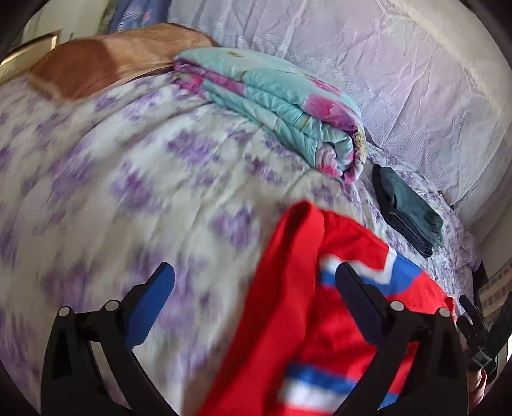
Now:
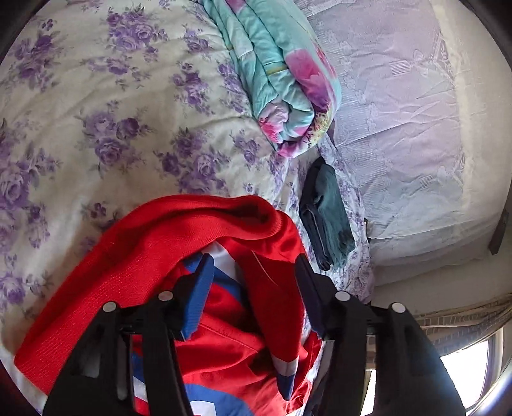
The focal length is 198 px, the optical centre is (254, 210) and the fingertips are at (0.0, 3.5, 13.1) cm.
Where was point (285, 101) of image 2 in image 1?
[326, 141]
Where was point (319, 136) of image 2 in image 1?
[365, 151]
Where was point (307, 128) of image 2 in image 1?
[353, 152]
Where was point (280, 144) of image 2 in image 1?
[342, 176]
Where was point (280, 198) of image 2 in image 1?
[365, 216]
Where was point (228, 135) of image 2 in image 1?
[305, 191]
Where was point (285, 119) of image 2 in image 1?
[335, 155]
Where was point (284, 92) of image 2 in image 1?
[320, 135]
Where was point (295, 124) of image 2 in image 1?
[343, 154]
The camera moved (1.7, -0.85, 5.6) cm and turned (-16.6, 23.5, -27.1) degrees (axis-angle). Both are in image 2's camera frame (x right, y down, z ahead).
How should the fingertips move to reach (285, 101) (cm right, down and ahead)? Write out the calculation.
In image 1: (326, 141)
Lens distortion: too large to triangulate
Depth: about 25.5 cm
Right of the camera: about 4.7 cm
Down from the camera: about -16.0 cm
Offset = (right, down, depth) - fingertips = (4.7, -16.0, 25.5) - (0.0, 3.5, 13.1) = (4.7, -19.5, 12.4) cm
Would the fingertips close on that exact spot? no
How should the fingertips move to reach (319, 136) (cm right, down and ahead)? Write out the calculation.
In image 1: (365, 151)
Lens distortion: too large to triangulate
Depth: about 27.3 cm
Right of the camera: about 10.0 cm
Down from the camera: about -11.3 cm
Offset = (right, down, depth) - fingertips = (10.0, -11.3, 27.3) - (0.0, 3.5, 13.1) = (10.0, -14.8, 14.2) cm
Would the fingertips close on that exact spot? no
